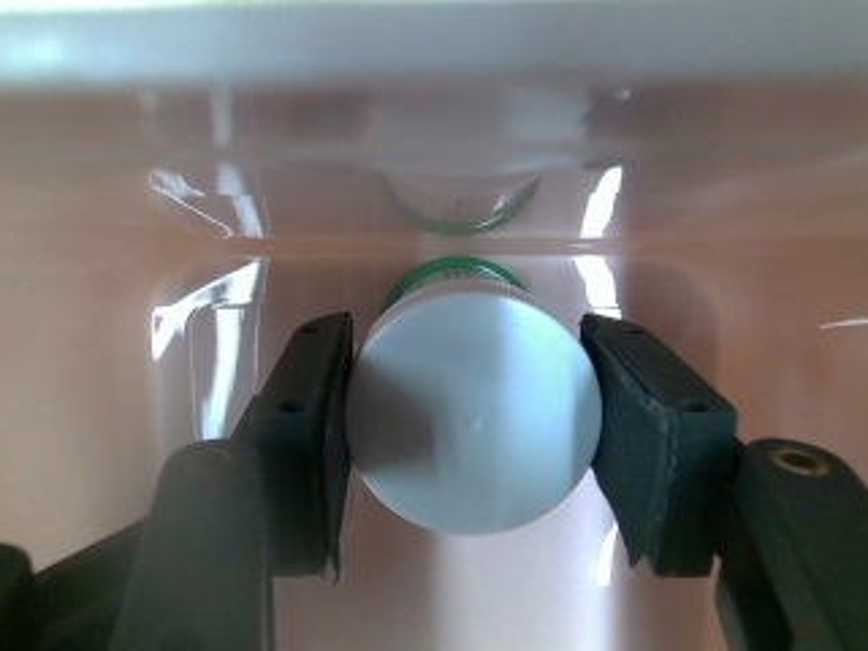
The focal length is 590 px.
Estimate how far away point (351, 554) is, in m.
0.158
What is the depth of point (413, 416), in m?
0.085
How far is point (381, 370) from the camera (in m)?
0.084
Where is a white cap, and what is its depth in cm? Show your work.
Position in the image: (473, 394)
Edge pixels: (379, 320), (559, 501)
Span in pixels = sqrt((559 - 379)^2 + (501 - 320)^2) = 255 px
Actual span ≈ 3.8 cm
Depth = focal length * actual span / span in pixels = 590 * 3.8 / 255 = 8.8 cm
